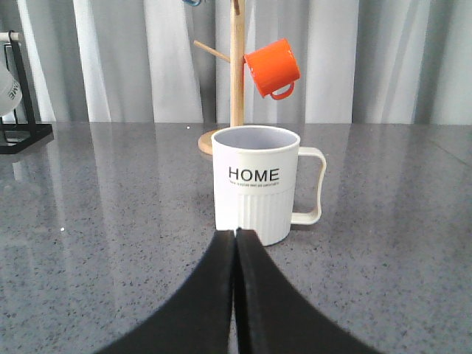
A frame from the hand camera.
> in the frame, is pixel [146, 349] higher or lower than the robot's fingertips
lower
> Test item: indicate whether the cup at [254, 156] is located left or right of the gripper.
right
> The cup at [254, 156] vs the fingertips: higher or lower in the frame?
higher
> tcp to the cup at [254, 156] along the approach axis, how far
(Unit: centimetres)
18.8
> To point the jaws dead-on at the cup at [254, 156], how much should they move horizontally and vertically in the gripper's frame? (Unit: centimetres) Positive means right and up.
[1.3, -2.6]
